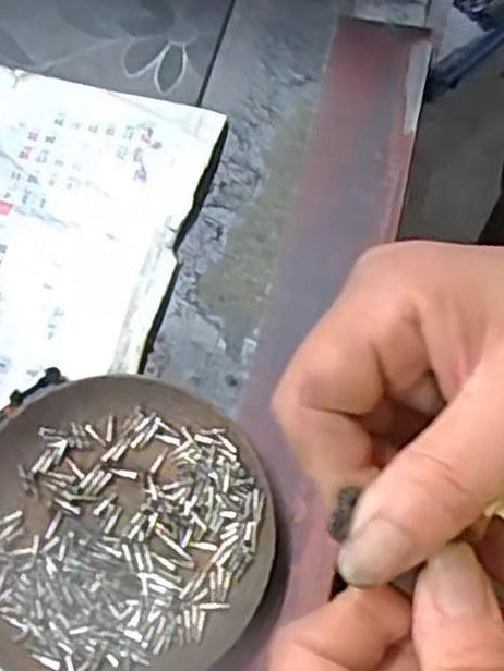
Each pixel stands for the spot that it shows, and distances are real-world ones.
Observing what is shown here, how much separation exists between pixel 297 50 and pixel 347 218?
0.099m

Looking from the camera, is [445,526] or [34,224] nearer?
[445,526]

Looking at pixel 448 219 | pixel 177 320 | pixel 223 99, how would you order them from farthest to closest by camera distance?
pixel 448 219
pixel 223 99
pixel 177 320

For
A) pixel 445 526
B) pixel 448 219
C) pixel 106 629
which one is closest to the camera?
pixel 445 526

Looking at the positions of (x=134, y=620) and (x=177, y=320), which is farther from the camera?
(x=177, y=320)

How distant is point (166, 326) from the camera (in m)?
0.357

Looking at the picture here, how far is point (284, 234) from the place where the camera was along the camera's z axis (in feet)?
1.215

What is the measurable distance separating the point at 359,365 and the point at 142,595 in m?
0.156

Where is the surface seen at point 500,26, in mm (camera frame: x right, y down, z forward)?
(359, -447, 1178)

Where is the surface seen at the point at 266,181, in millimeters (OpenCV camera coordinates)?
(7, -72, 381)

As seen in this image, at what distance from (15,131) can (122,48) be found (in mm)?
70

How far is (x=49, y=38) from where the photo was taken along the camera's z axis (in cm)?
41.8

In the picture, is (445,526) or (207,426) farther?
(207,426)

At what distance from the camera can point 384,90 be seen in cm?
39.4

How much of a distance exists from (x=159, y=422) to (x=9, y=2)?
24.7cm

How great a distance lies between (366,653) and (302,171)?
240 mm

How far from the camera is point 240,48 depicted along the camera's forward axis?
0.410 m

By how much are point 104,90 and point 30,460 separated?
184 mm

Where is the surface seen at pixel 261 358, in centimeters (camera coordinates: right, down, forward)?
(0.4, 1.0, 35.0)

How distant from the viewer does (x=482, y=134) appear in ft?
3.744

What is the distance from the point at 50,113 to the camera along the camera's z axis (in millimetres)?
397

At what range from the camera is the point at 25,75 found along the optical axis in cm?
40.6

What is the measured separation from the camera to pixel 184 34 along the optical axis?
1.356 ft
